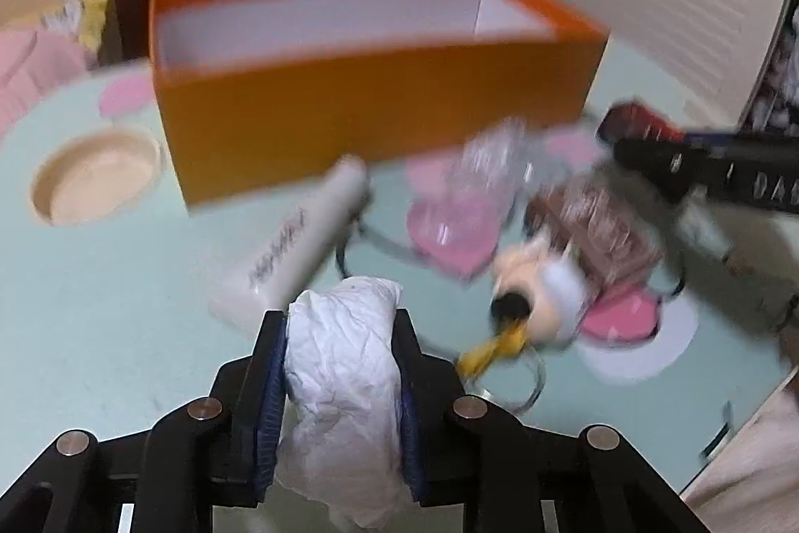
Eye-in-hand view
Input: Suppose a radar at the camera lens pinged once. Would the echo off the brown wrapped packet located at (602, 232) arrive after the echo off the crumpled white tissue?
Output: Yes.
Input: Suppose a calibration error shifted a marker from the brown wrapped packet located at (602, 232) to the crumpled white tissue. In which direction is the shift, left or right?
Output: Left.
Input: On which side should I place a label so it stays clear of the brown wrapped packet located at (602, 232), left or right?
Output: Left.
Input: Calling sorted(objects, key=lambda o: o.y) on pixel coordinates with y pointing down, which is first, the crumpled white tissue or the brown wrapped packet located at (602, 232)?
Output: The brown wrapped packet.
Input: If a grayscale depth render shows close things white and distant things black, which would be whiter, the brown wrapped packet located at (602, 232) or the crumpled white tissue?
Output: The crumpled white tissue.
